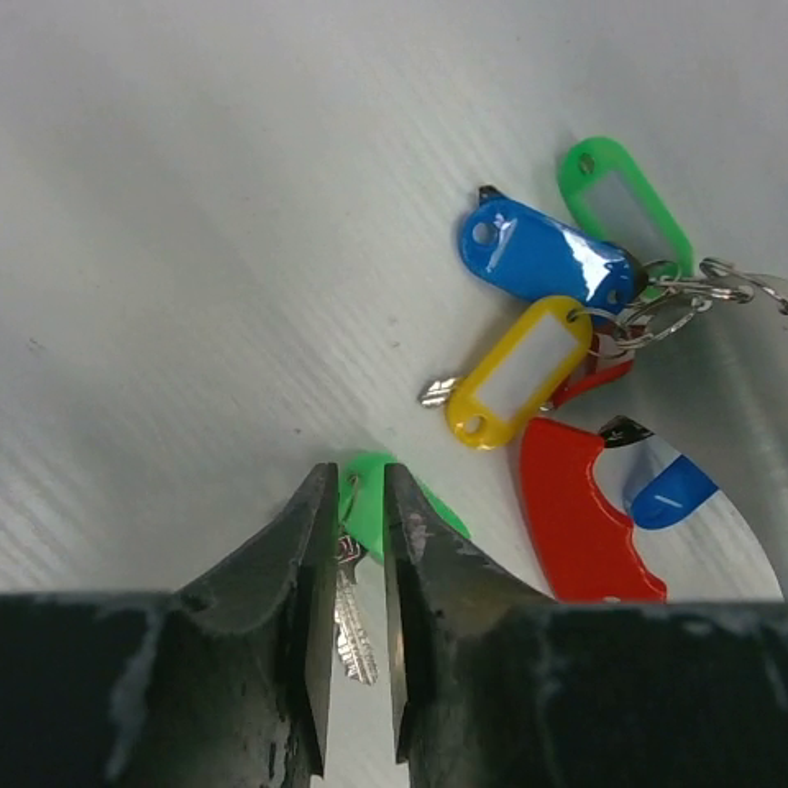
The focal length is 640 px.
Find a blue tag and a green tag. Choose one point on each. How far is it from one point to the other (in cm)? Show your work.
Blue tag: at (516, 247), depth ≈ 17.0 cm
Green tag: at (611, 201), depth ≈ 17.8 cm
Gap across the image ≈ 3.2 cm
Depth gap = 17.8 - 17.0 = 0.8 cm
Total distance = √(gap across the image² + depth gap²) = √(3.2² + 0.8²) = 3.3 cm
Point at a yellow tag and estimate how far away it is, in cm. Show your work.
Position in the image: (542, 348)
Edges: (459, 439), (580, 308)
Span in pixels = √((580 - 459)² + (439 - 308)²) = 178 px
Physical span ≈ 4.7 cm
Depth = focal length · physical span / span in pixels = 640 · 4.7 / 178 = 16.9 cm
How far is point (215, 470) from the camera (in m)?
0.15
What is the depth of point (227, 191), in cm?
15.2
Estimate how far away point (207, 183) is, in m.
0.15
